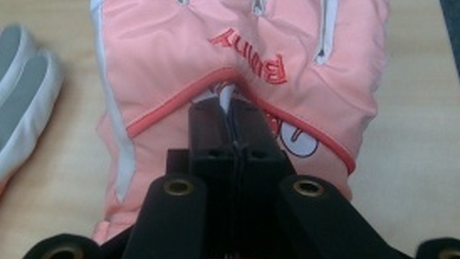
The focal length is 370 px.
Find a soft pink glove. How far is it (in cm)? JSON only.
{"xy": [209, 21], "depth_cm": 11.9}
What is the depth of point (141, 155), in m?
0.119
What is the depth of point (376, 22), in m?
0.139
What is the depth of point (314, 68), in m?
0.129
